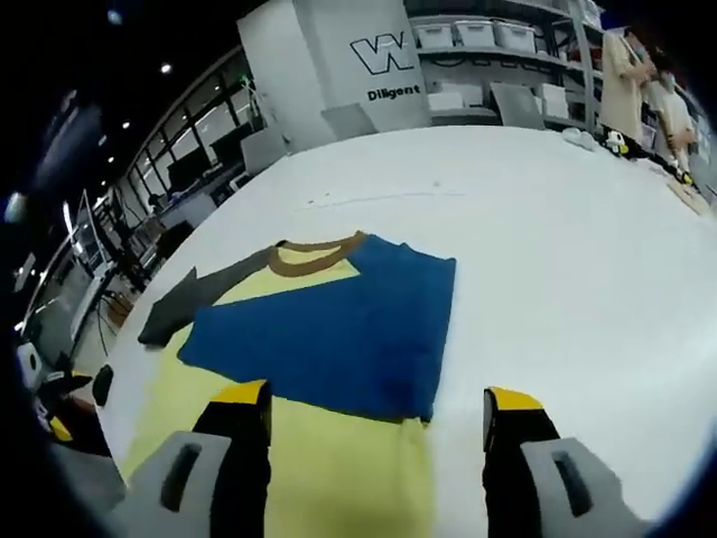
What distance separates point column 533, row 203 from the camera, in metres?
That's 0.265 metres.
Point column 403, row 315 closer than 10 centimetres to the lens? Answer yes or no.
No.
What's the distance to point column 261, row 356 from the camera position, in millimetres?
The depth is 190 millimetres.
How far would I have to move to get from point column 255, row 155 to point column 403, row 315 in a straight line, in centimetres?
roughly 228.6 centimetres
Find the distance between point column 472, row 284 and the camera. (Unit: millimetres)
199 millimetres from the camera.
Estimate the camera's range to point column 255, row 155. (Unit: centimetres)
Somewhere near 178.6 centimetres.
